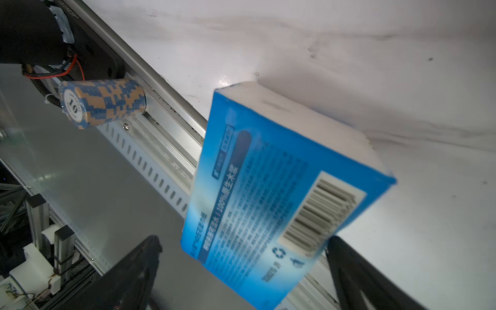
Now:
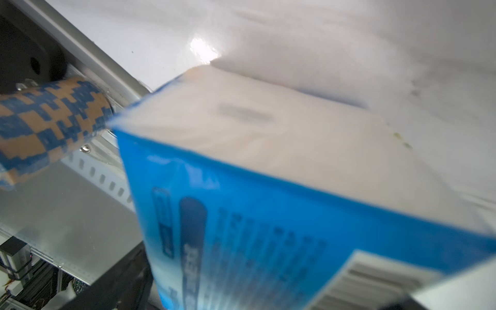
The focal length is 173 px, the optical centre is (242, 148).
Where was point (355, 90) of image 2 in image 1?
[280, 61]
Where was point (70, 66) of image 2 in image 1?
[126, 72]
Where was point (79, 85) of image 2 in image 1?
[129, 81]
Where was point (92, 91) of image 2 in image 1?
[135, 84]
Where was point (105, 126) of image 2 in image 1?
[139, 108]
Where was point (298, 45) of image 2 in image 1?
[243, 39]
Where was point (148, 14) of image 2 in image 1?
[167, 37]
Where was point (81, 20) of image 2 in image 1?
[136, 46]
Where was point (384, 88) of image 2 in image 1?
[297, 57]
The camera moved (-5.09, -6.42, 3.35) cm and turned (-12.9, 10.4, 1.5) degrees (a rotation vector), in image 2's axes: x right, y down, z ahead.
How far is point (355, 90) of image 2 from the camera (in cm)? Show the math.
Same point in image 1: (280, 61)
Lens distortion: small, but non-square pixels can throw off triangulation
Estimated depth ≈ 8.5 cm
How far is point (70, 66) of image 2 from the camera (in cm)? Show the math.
Same point in image 1: (126, 72)
Lens distortion: small, but non-square pixels can throw off triangulation
Estimated depth ≈ 11.4 cm
